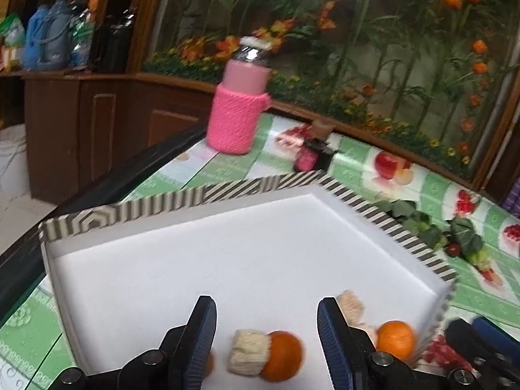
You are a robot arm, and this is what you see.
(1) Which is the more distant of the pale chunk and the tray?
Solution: tray
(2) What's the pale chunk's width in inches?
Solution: 0.9
